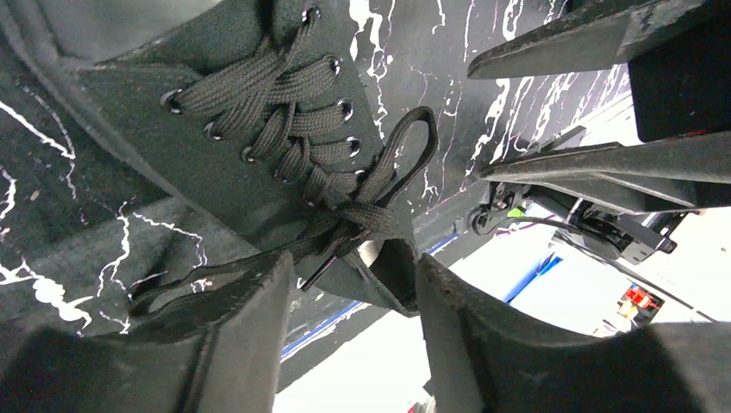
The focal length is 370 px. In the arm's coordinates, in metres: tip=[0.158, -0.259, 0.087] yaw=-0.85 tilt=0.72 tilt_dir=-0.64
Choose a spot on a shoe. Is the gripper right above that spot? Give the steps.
Shoe: pixel (216, 96)
Going straight down, the gripper lands at: (342, 245)
Error right in the picture ≈ -0.028 m
Error up in the picture ≈ 0.066 m
Picture right, in the arm's axes = (cos(yaw), sin(yaw)) = (cos(-0.85), sin(-0.85)) = (0.660, -0.751)
Picture up, in the arm's axes = (-sin(yaw), cos(yaw)) = (0.751, 0.660)
Move = error right × picture right + error up × picture up = -0.028 × (0.660, -0.751) + 0.066 × (0.751, 0.660) = (0.031, 0.065) m
New position = tip + move = (0.158, -0.259) + (0.031, 0.065) = (0.189, -0.194) m
Length of the move = √(0.031² + 0.065²) = 0.072 m
Lined up (within 0.02 m)? 0.072 ≥ 0.02, so no
